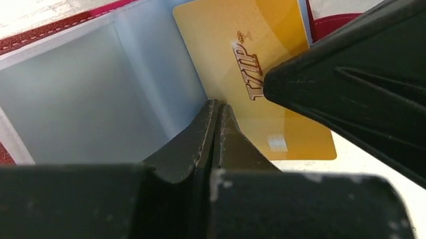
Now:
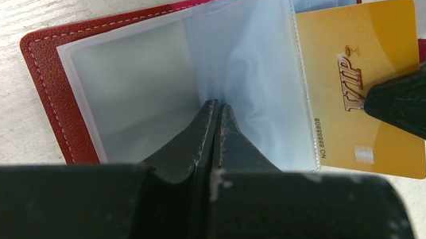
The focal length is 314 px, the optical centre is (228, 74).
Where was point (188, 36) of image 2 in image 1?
[110, 39]
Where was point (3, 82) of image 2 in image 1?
out of view
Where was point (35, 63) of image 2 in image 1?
out of view
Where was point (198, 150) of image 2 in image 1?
on the gripper
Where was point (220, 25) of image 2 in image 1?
[143, 24]
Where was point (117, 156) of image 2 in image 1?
hidden
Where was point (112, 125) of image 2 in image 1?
[36, 137]
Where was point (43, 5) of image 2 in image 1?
out of view
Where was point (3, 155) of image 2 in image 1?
out of view
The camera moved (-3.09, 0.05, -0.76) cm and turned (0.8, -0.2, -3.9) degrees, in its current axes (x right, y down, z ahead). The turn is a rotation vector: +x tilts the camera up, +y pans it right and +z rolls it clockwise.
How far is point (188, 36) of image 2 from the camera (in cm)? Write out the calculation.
In image 1: (110, 39)
Lens distortion: small
With the camera's turn undone = (110, 39) rotated by (-0.8, 0.2, 3.9) degrees = (114, 36)
Shift in x = 114 - 188 = -74 px
Pixels from centre = 114 - 228 = -114 px
Depth = (focal length · move right - pixels from centre · move ahead) / shift = (314 · (-3.09) - (-114) · (-0.76)) / (-74) = (-970.26 - 86.64) / (-74) = -1056.9 / (-74) = 14.3 cm
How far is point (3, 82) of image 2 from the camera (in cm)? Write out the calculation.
In image 1: out of view, so can't triangulate
Depth by eye ≈ 12.0 cm
